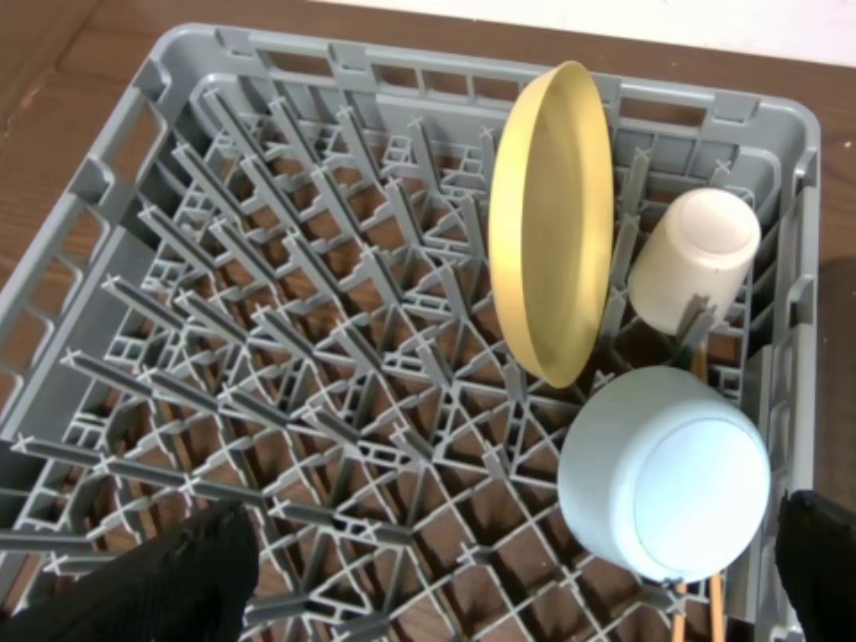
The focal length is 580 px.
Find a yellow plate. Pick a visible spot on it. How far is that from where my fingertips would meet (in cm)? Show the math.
Where the fingertips would meet: at (503, 526), depth ≈ 9.5 cm
Yellow plate: at (550, 202), depth ≈ 37.2 cm
Ahead = object depth − fingertip depth = 37.2 − 9.5 = 27.7 cm
Right of the fingertips ≈ 2.7 cm
Down from the fingertips ≈ -11.0 cm
Distance = √(ahead² + right² + down²) = √(27.7² + 2.7² + (-11.0)²) = 29.9 cm
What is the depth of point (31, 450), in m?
0.370
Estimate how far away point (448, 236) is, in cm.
46.8
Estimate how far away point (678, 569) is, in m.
0.292
